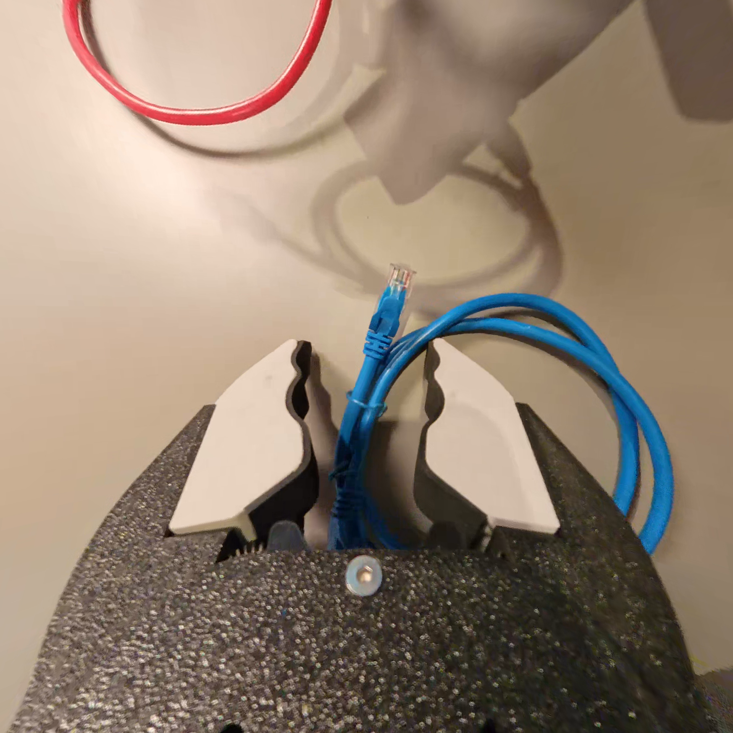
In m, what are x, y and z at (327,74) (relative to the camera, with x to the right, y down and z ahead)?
(-0.019, -0.143, 0.151)

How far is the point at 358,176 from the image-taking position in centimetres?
15.0

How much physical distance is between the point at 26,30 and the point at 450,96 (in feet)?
0.709

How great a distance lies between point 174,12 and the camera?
15.4 cm

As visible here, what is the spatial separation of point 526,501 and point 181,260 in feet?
0.564

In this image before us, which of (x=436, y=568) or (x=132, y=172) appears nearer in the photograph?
(x=436, y=568)

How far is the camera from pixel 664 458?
0.124m

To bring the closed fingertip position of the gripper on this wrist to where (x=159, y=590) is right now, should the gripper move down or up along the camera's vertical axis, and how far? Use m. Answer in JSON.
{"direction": "down", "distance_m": 0.047}

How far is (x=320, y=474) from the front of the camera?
147 millimetres

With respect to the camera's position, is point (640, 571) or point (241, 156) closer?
point (640, 571)

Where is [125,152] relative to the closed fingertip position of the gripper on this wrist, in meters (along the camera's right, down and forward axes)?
(-0.119, -0.097, 0.010)

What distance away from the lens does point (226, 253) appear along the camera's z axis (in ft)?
0.495

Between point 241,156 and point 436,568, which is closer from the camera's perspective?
point 436,568

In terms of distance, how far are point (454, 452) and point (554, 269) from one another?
0.387 ft

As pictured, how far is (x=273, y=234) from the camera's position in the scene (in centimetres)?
15.0

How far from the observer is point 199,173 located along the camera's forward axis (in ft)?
0.499

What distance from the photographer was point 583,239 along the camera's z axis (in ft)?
0.476

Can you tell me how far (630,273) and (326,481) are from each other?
174mm

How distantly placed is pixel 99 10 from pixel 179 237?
0.123 m

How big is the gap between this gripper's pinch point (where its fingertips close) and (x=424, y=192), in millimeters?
80

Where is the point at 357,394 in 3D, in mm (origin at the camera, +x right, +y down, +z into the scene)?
(-4, 12, 131)

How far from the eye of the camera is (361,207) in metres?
0.149

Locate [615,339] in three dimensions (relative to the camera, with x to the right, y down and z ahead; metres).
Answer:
(0.116, -0.013, 0.144)

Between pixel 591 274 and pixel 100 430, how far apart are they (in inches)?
9.73

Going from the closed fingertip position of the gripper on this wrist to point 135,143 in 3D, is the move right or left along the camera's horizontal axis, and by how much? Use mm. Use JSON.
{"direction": "left", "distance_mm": 114}
